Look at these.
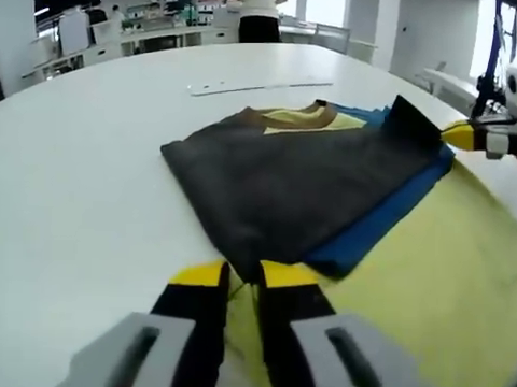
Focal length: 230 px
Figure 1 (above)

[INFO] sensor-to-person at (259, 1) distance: 1466 millimetres
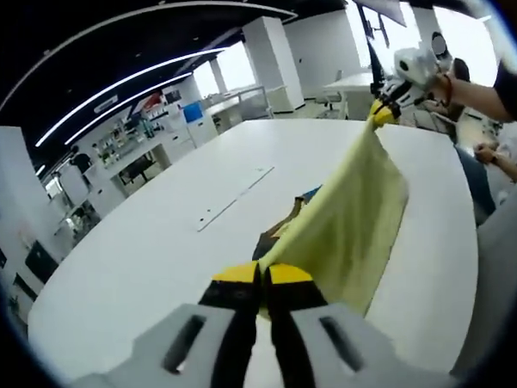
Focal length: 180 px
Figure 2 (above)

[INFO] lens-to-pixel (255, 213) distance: 409 millimetres
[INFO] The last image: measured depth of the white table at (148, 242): 429 millimetres
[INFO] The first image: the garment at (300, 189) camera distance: 176 millimetres
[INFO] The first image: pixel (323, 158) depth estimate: 211 millimetres
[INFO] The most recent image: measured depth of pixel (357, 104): 1980 millimetres
